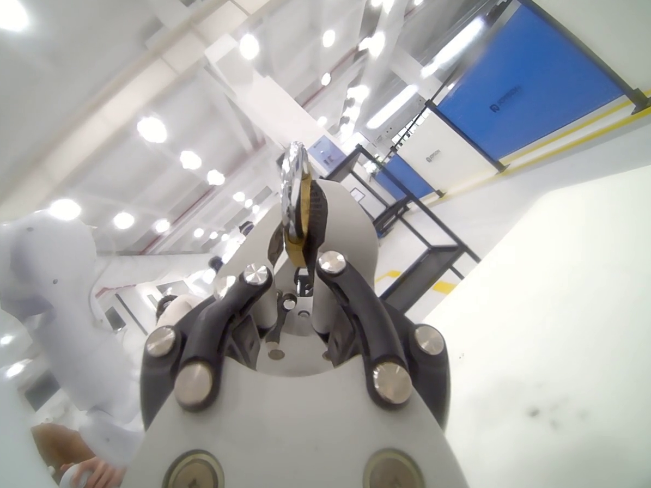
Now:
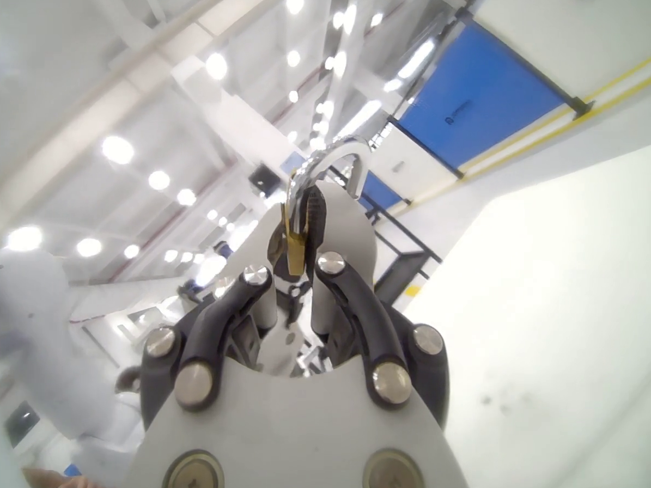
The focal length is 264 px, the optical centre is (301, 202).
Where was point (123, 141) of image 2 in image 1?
[158, 122]
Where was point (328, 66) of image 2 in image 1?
[362, 47]
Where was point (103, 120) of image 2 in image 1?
[139, 98]
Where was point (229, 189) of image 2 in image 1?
[257, 171]
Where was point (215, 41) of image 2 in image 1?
[249, 20]
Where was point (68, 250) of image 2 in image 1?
[104, 221]
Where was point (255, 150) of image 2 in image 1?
[284, 133]
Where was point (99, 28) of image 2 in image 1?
[137, 6]
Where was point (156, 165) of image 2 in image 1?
[188, 145]
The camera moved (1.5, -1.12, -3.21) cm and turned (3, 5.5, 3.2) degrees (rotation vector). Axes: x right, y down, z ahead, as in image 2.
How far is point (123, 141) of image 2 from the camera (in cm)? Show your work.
Match in image 1: (158, 122)
Lens distortion: small
Without the rotation = (158, 122) rotated by (-3, -5.5, -3.2) degrees = (122, 142)
Disparity in x = 122 - 123 = -1 px, too small to triangulate
Depth by eye ~ 381.4 cm
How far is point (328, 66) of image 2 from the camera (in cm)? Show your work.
Match in image 1: (362, 47)
Lens distortion: small
Without the rotation = (362, 47) rotated by (-3, -5.5, -3.2) degrees = (327, 65)
Disparity in x = 327 - 328 = -1 px, too small to triangulate
Depth by eye ~ 601.0 cm
